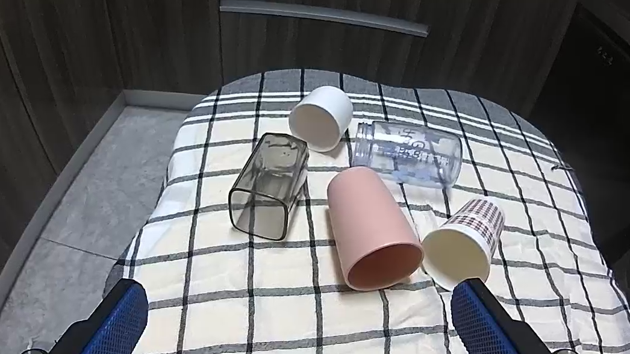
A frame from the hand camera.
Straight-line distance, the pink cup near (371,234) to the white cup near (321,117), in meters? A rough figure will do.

About 0.18 m, straight-line.

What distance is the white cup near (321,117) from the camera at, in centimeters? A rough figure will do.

The white cup near (321,117) sits about 43 cm away.

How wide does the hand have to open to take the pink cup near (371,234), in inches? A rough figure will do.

Around 3 in across.

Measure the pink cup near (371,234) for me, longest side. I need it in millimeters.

Roughly 122 mm at its longest.

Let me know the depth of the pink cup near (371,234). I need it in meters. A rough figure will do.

Approximately 0.30 m.

